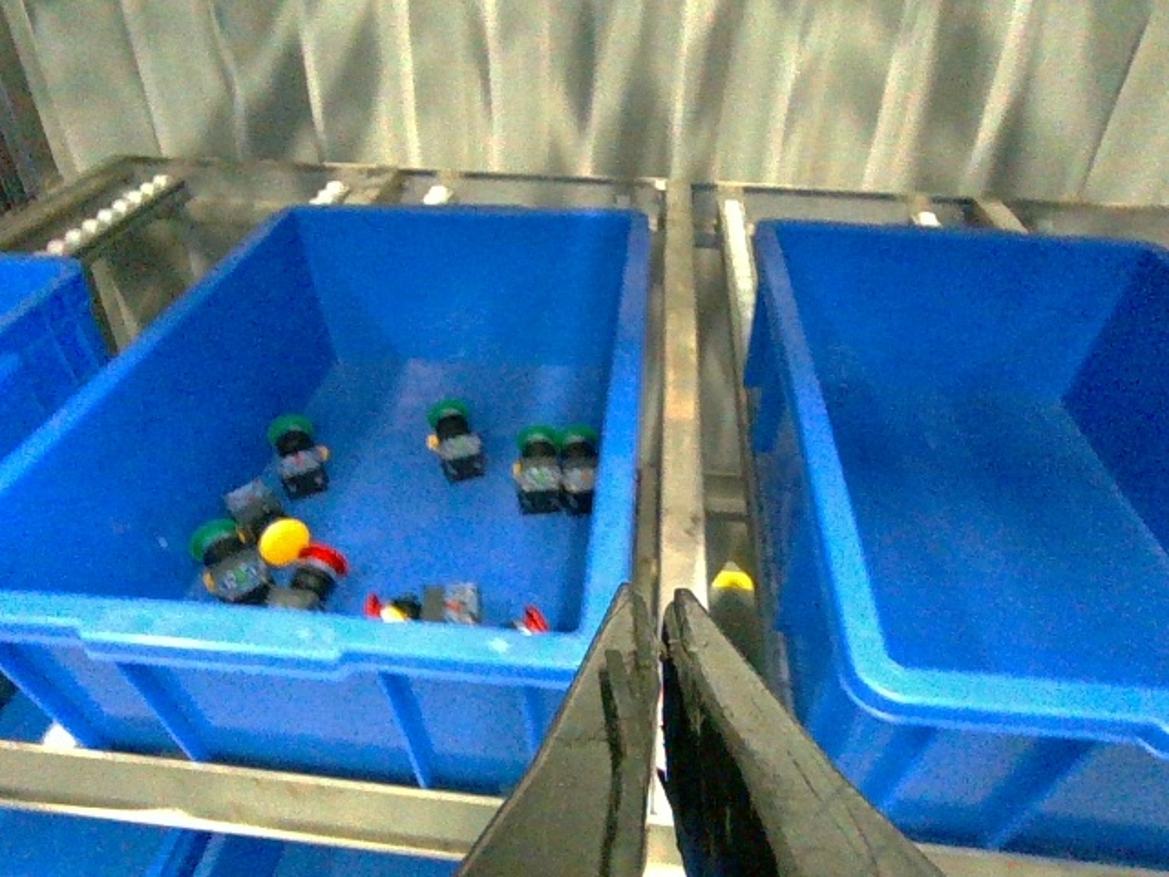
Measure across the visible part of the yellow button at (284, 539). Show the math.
Real span ≈ 3.8 cm
Edges: (264, 560), (302, 523)
Span in pixels = sqrt((302 - 264)^2 + (560 - 523)^2) = 53 px
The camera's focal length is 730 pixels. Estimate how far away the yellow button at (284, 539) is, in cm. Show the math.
Distance from the camera = focal length * real span / span in pixels = 730 * 3.8 / 53 = 52.3 cm
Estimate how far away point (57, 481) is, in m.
0.428
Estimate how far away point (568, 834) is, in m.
0.060
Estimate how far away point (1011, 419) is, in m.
0.727
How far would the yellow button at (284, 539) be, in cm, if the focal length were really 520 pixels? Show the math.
Distance from the camera = focal length * real span / span in pixels = 520 * 3.8 / 53 = 37.3 cm
